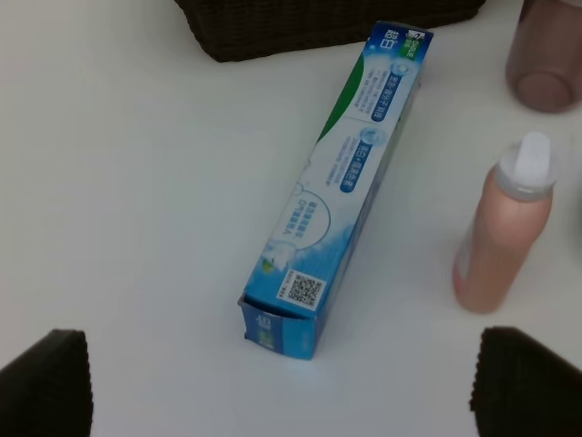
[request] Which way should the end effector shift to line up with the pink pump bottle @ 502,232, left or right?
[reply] right
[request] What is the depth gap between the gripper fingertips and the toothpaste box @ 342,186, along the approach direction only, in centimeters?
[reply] 22.3 cm
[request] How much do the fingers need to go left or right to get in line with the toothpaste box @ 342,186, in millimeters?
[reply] 41 mm to the right
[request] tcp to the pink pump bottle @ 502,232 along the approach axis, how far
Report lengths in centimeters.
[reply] 16.6 cm
